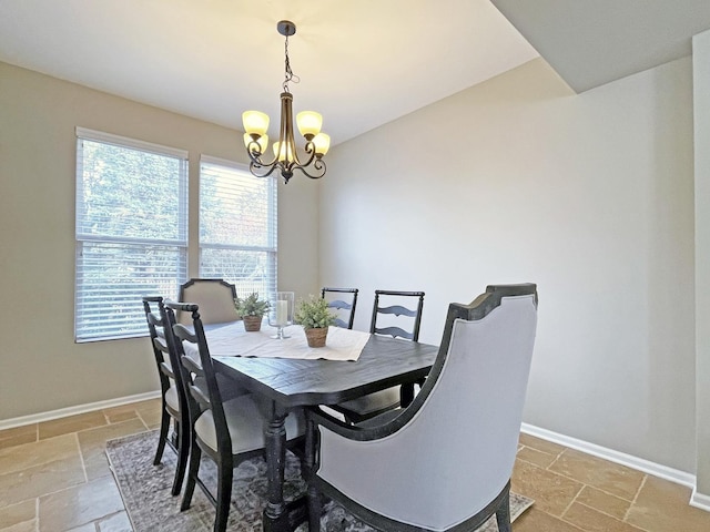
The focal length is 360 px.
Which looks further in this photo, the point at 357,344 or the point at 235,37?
the point at 235,37

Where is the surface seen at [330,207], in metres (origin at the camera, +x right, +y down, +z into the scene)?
(-0.32, -0.75, 4.57)

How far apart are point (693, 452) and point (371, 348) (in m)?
1.91

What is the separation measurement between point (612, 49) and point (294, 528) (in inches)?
115

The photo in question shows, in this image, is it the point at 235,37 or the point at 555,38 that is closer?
the point at 555,38

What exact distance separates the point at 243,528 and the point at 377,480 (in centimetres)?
92

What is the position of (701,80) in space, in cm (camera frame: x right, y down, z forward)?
(181, -97, 186)

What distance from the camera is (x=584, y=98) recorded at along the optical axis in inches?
95.3

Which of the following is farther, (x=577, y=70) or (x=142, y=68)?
(x=142, y=68)

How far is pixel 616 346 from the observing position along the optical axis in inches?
90.0

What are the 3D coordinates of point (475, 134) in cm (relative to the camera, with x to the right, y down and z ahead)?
(102, -112, 303)

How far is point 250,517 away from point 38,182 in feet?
9.98

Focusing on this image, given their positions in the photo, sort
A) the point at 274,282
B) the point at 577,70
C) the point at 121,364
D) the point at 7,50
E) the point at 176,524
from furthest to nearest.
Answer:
the point at 274,282
the point at 121,364
the point at 7,50
the point at 577,70
the point at 176,524

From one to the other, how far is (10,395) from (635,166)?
474 cm

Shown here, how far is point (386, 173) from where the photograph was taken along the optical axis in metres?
3.81

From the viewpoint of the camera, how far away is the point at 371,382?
4.42 ft

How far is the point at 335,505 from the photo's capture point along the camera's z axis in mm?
1769

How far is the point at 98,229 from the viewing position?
3148 mm

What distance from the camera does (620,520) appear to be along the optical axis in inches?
67.1

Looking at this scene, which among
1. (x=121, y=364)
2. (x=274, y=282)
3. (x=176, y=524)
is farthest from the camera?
(x=274, y=282)

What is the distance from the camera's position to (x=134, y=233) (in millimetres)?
3326

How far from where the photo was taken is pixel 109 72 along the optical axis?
9.41 ft

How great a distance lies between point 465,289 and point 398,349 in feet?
4.52
